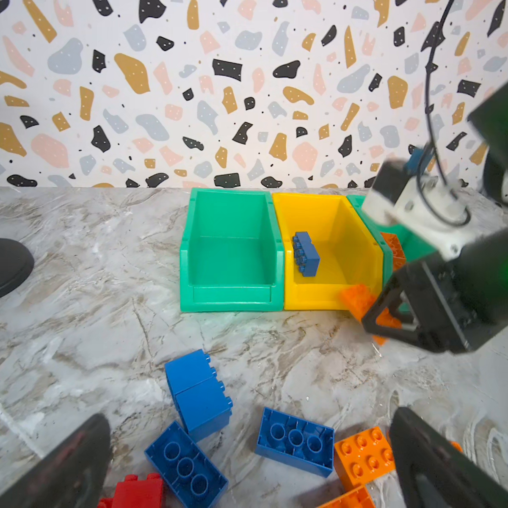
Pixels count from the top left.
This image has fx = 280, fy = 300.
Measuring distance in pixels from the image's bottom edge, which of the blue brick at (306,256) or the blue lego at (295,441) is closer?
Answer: the blue lego
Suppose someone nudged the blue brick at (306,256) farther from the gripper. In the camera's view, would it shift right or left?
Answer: right
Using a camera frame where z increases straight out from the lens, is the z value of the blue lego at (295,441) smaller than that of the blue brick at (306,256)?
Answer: yes
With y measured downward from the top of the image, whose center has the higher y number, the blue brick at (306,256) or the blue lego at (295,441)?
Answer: the blue lego
